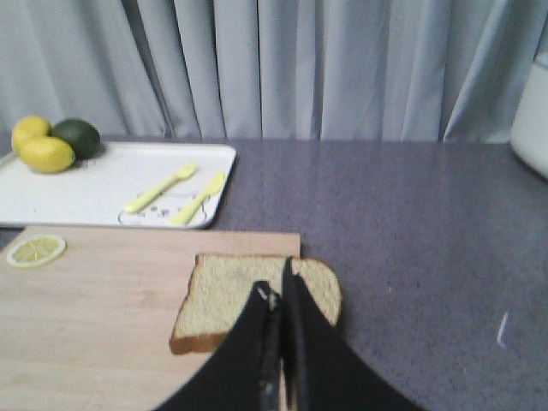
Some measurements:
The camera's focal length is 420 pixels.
The left/right displacement of the wooden cutting board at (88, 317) relative to the tool tip is 169 mm to the left.
The depth of the wooden cutting board is 383 mm.
The TCP must translate sideways to align with the bread, by 52 mm to the left.
Depth-wise, along the approach, the bread lies in front of the fingers by 245 mm.
Per the wrist feed, pointing the jaws at the wooden cutting board needs a move down.
